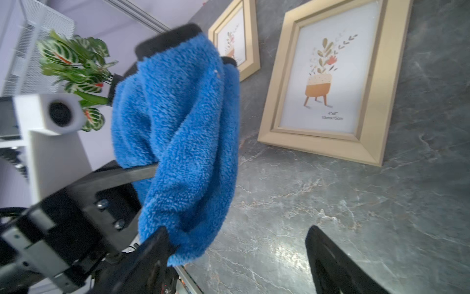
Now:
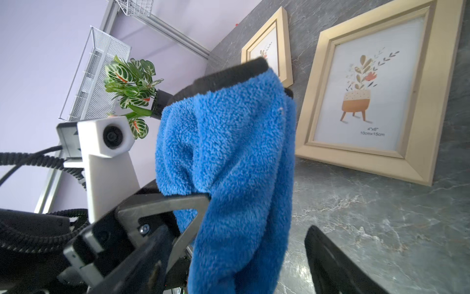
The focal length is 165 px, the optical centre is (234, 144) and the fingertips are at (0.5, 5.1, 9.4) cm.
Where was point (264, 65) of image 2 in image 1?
[194, 29]
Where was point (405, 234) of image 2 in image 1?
[359, 213]
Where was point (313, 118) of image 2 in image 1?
[278, 104]
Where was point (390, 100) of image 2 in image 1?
[349, 84]
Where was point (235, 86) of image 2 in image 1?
[168, 51]
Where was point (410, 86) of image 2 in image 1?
[366, 70]
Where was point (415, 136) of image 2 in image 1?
[368, 119]
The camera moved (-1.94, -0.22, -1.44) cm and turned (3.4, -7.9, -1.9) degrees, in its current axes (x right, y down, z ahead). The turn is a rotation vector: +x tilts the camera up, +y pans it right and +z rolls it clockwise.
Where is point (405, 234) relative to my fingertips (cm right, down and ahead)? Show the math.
In image 1: (359, 213)
Lens distortion: small
Without the rotation = (359, 213) rotated by (-3.4, 7.9, 1.9) degrees = (401, 240)
Shift in y = 240 - 234 = 6 px, too small to triangulate
Estimated depth ≈ 15.8 cm
Right of the camera ≈ 16.4 cm
Down from the camera ≈ 8.1 cm
From the fingertips = (right, down, depth) - fingertips = (16.4, 8.1, 15.8) - (0.5, 5.1, 9.4) = (15.9, 3.0, 6.4) cm
Between the fingers? no
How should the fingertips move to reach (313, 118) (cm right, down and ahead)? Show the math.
In image 1: (278, 104)
Lens distortion: small
Without the rotation = (278, 104) rotated by (-3.4, 7.9, 1.9) degrees = (304, 114)
Shift in x = 304 - 313 = -9 px, too small to triangulate
Estimated depth ≈ 25.5 cm
Right of the camera ≈ 12.2 cm
Down from the camera ≈ -3.8 cm
From the fingertips = (right, down, depth) - fingertips = (12.2, -3.8, 25.5) - (0.5, 5.1, 9.4) = (11.7, -8.9, 16.1) cm
Between the fingers? no
